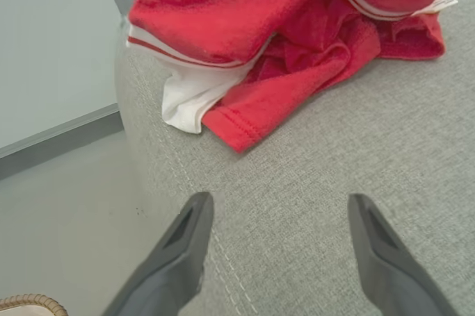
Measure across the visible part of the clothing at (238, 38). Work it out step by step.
Actual size ≈ 18.3 cm
Opposite edges: (128, 38), (441, 38)
Size in the image = 441 − 128 = 313 px
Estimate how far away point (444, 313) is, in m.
0.067
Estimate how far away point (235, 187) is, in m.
0.187
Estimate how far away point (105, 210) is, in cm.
63.3
